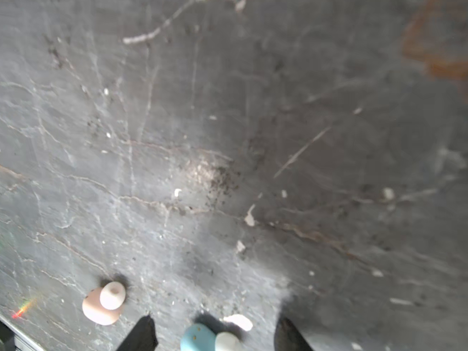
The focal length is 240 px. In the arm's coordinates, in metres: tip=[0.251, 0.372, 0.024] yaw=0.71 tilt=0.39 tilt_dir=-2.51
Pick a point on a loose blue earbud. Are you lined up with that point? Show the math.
Loose blue earbud: pixel (199, 348)
Where the gripper would land: (224, 302)
Offset right in the image ~ -0.008 m
Offset up in the image ~ -0.018 m
Image right, in the arm's axes = (cos(yaw), sin(yaw)) = (cos(0.71), sin(0.71)) = (0.758, 0.652)
Image up, in the arm's axes = (-sin(yaw), cos(yaw)) = (-0.652, 0.758)
Move = offset right * image right + offset up * image up = -0.008 * (0.758, 0.652) + (-0.018) * (-0.652, 0.758) = (0.006, -0.019) m
Target = tip + move = (0.251, 0.372) + (0.006, -0.019) = (0.257, 0.353) m
Length of the move = sqrt(0.006**2 + (-0.019)**2) = 0.01992 m
Lined up (within 0.02 m)? 0.01992 < 0.02, so yes
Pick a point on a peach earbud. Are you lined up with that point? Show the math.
Peach earbud: pixel (101, 305)
Where the gripper would land: (224, 302)
Offset right in the image ~ -0.063 m
Offset up in the image ~ -0.017 m
Image right, in the arm's axes = (cos(yaw), sin(yaw)) = (cos(0.71), sin(0.71)) = (0.758, 0.652)
Image up, in the arm's axes = (-sin(yaw), cos(yaw)) = (-0.652, 0.758)
Move = offset right * image right + offset up * image up = -0.063 * (0.758, 0.652) + (-0.017) * (-0.652, 0.758) = (-0.037, -0.054) m
Target = tip + move = (0.251, 0.372) + (-0.037, -0.054) = (0.214, 0.318) m
Length of the move = sqrt((-0.037)**2 + (-0.054)**2) = 0.065 m
Lined up (within 0.02 m)? 0.065 >= 0.02, so no
